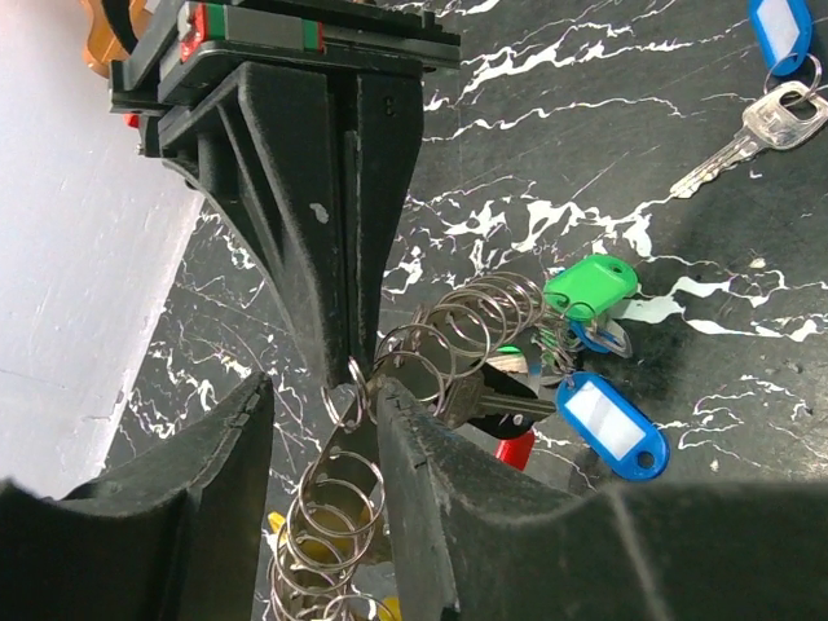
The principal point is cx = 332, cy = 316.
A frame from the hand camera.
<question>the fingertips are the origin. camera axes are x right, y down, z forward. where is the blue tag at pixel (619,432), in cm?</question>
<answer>(10.7, 2.5, 5.4)</answer>
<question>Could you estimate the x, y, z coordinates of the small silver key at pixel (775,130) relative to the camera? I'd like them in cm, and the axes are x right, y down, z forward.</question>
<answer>(16.1, -6.7, 20.0)</answer>
